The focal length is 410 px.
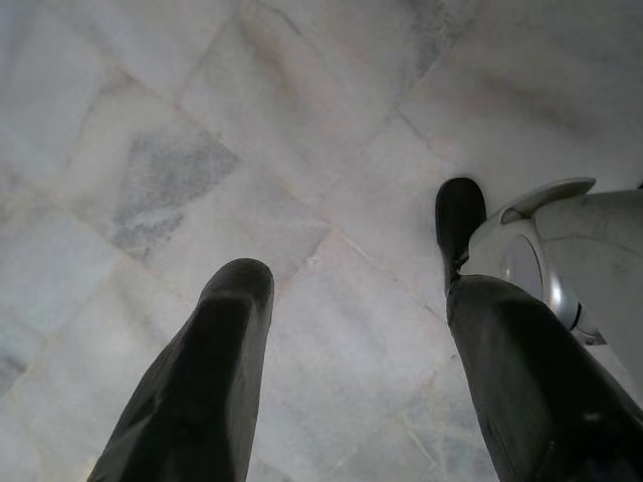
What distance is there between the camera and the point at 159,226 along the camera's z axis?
664 millimetres

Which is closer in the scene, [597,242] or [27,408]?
[597,242]

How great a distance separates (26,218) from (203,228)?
319 millimetres

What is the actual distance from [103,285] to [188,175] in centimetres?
24.6

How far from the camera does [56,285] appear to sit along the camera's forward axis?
0.707 m

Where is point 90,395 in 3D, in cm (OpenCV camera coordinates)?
(-41.8, 28.1, 72.8)

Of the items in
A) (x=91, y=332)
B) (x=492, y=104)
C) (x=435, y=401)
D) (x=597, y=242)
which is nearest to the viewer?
(x=597, y=242)

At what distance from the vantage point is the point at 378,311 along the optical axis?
2.081 feet

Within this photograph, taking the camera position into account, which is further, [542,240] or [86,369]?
[86,369]

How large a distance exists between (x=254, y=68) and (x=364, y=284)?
0.364 metres

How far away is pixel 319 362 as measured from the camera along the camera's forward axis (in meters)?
0.656

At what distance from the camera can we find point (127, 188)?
2.174 feet

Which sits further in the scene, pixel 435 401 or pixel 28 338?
pixel 28 338

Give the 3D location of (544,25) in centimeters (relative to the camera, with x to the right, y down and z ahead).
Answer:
(29.6, -28.7, 55.1)

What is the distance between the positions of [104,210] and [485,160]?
602 millimetres

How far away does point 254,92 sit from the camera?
614 mm

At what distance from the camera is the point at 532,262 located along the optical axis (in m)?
0.237

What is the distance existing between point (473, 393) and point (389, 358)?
1.893ft

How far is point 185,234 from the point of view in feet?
2.163

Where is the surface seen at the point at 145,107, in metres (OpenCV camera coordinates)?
(-0.280, -0.204, 0.639)

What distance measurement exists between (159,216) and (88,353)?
0.286 m

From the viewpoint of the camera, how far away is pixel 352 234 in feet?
2.049

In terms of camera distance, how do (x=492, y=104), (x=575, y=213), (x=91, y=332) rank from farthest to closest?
(x=91, y=332) > (x=492, y=104) > (x=575, y=213)
